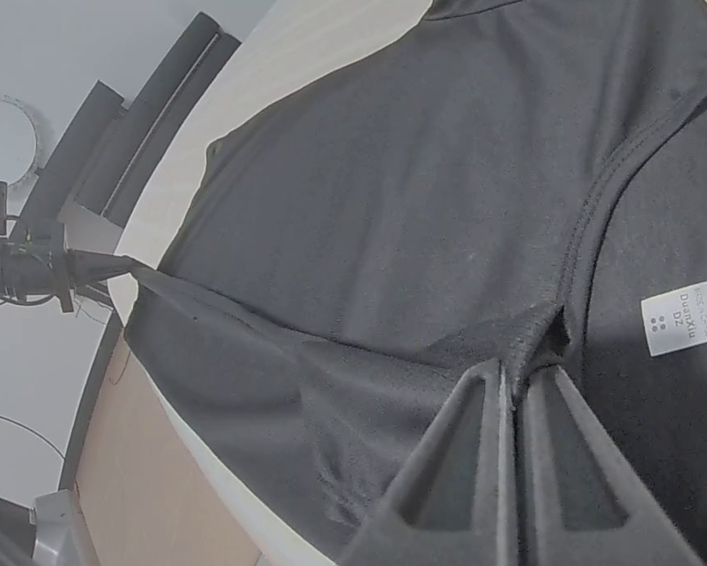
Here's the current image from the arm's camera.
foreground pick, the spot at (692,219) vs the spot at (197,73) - the spot at (692,219)
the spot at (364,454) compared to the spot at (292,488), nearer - the spot at (364,454)
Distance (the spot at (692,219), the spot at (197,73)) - 256.4 cm
